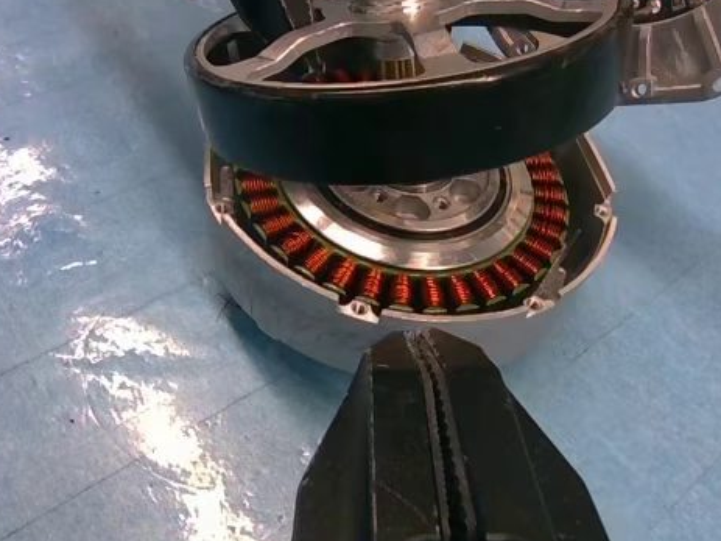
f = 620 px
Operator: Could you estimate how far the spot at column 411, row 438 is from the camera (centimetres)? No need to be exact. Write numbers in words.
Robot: seven centimetres
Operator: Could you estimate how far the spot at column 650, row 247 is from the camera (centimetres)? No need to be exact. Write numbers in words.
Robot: nineteen centimetres
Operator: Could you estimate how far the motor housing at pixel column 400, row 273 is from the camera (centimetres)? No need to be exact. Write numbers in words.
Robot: thirteen centimetres
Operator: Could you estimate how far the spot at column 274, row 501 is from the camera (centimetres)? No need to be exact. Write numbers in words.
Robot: thirteen centimetres
